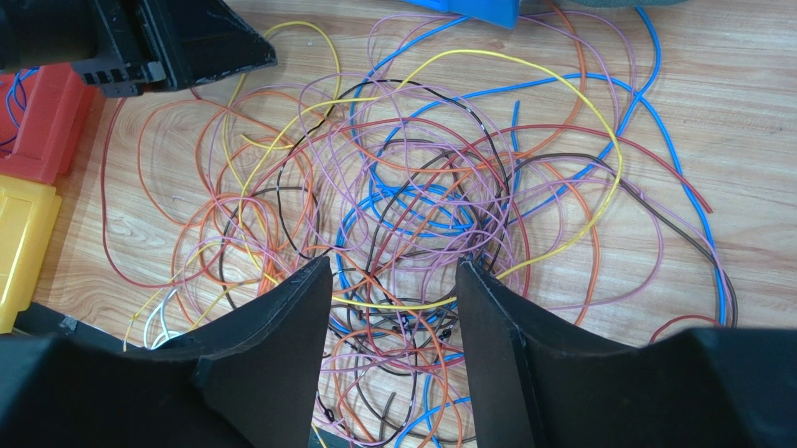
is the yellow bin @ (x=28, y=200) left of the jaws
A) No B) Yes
B
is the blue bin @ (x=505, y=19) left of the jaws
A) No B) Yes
A
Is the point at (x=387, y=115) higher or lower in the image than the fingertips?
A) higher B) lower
A
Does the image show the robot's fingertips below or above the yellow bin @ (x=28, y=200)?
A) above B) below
B
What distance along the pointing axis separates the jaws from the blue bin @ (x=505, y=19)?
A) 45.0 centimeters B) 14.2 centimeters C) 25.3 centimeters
B
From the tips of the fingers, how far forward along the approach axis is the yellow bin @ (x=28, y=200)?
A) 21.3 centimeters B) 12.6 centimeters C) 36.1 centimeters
B
